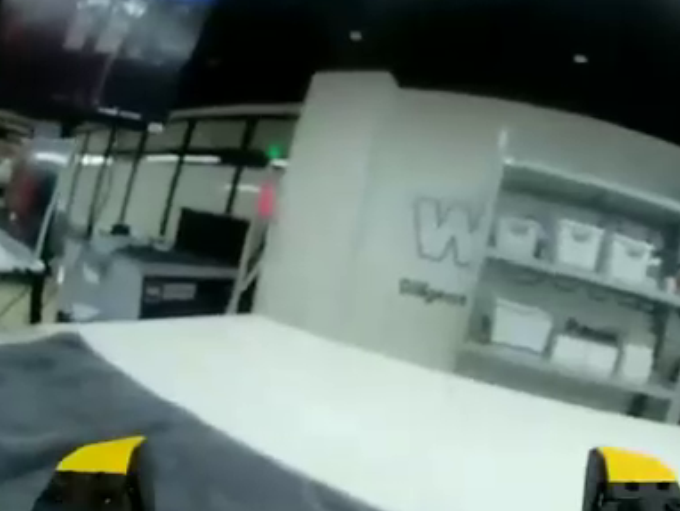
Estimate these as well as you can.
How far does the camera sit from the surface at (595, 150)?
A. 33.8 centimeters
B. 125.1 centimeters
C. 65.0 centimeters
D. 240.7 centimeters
D
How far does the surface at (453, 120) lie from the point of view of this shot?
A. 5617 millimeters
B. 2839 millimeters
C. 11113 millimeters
B
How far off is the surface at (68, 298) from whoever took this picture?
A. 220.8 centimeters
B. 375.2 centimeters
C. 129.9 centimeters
A
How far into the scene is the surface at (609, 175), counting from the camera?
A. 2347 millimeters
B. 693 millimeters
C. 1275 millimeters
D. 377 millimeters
A
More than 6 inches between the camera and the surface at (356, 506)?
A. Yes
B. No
A
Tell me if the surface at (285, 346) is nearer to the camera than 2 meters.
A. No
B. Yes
B
